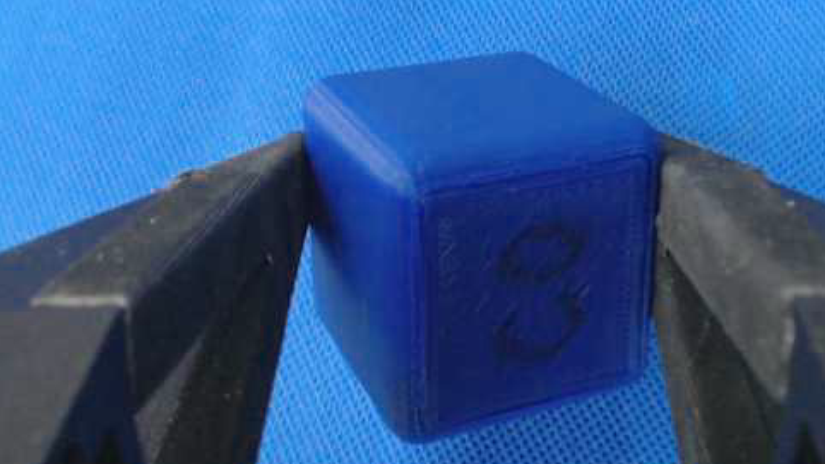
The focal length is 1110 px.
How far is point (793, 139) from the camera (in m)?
0.19
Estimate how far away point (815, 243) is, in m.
0.10
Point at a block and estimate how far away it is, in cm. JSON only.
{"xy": [488, 190], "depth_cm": 12.4}
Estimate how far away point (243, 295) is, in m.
0.13
